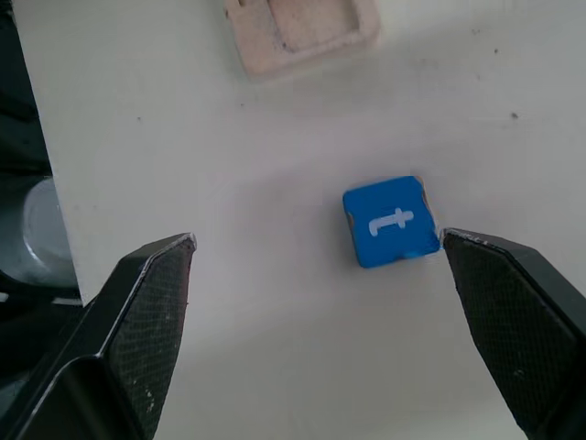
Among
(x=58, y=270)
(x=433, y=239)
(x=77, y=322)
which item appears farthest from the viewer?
(x=58, y=270)

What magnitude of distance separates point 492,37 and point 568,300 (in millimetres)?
130

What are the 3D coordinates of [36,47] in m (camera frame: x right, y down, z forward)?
(-0.121, -0.083, 0.172)

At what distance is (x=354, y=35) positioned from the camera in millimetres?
152

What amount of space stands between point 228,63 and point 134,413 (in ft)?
0.46

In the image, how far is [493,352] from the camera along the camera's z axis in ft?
0.26

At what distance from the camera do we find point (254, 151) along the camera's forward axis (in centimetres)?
15.4

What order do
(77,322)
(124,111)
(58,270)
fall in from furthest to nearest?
1. (58,270)
2. (124,111)
3. (77,322)

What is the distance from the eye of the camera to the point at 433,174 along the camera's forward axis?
143 millimetres

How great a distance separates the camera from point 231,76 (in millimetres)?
157

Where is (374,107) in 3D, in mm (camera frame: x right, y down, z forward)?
(36, -47, 150)

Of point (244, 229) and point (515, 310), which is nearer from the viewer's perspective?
point (515, 310)

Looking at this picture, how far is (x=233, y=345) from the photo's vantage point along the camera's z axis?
14.3cm

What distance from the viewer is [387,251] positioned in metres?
0.13

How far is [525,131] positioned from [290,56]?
10.1 centimetres

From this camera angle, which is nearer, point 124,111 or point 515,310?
point 515,310

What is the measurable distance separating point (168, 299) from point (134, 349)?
0.058 feet

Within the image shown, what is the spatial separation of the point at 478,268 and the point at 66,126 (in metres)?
0.18

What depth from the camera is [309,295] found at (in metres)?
0.14

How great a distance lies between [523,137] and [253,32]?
0.12 m

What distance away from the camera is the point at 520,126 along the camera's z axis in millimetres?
144

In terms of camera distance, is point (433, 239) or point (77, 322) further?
point (433, 239)

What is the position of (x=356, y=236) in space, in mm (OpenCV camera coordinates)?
(26, 6, 135)
